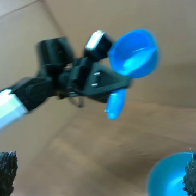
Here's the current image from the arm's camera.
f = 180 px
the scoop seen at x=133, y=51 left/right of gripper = right
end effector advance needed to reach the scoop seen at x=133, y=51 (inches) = 10.9
